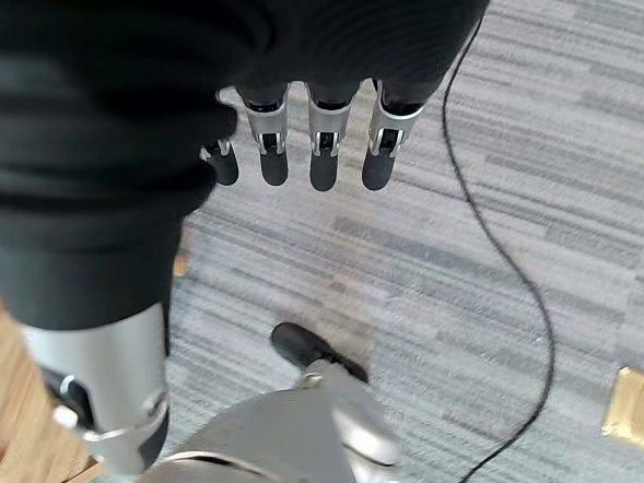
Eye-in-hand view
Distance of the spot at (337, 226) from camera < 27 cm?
No.
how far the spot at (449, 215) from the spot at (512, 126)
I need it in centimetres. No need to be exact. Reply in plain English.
A straight line from the spot at (449, 215) to the spot at (512, 126) would be 19 cm long.
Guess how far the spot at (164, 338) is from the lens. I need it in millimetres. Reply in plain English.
The spot at (164, 338) is at a depth of 79 mm.
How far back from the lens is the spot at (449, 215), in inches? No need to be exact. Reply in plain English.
The distance from the camera to the spot at (449, 215) is 24 in.
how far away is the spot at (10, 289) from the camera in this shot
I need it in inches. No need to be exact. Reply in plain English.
From the viewpoint of this photo, the spot at (10, 289) is 2 in away.
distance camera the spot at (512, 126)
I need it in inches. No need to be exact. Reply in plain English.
The depth of the spot at (512, 126) is 25 in.
